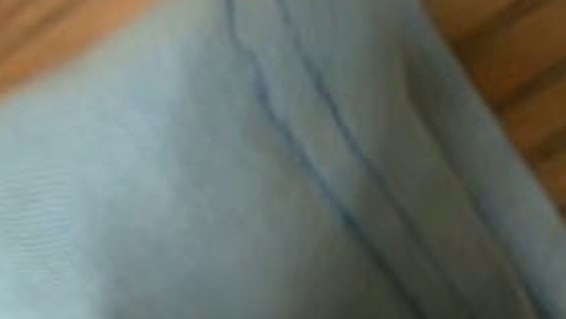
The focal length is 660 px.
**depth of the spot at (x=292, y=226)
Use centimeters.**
Roughly 10.7 centimeters

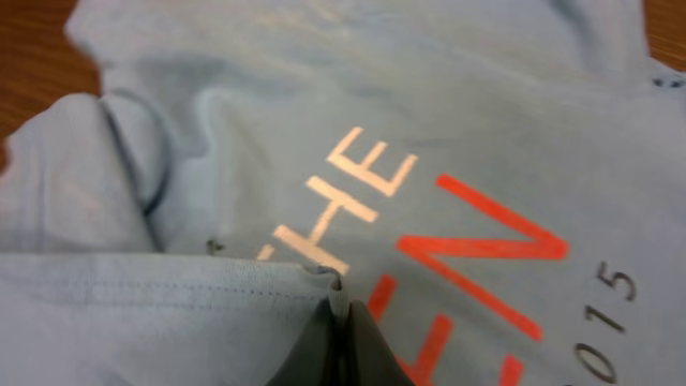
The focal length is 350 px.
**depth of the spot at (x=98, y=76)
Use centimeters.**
Roughly 17.8 centimeters

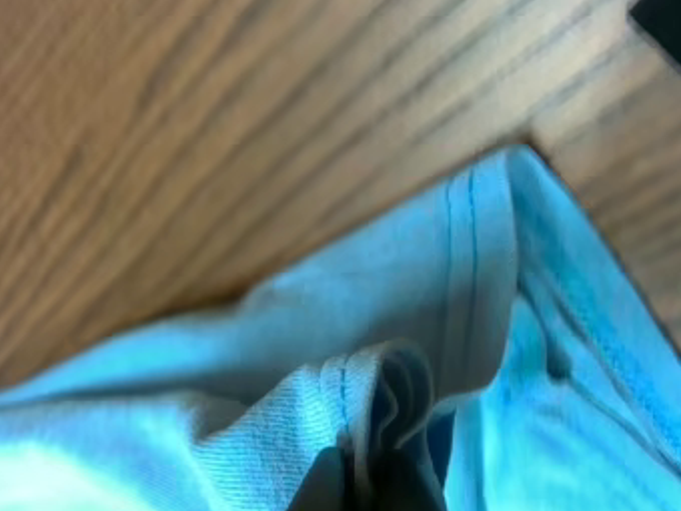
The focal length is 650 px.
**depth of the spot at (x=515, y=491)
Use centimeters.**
Roughly 17.6 centimeters

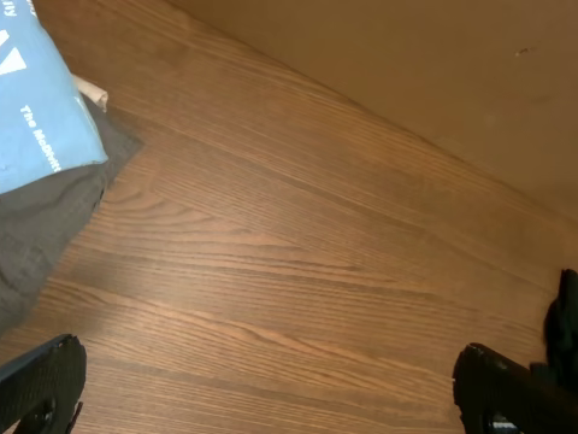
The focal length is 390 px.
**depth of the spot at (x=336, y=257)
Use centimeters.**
Roughly 58.1 centimeters

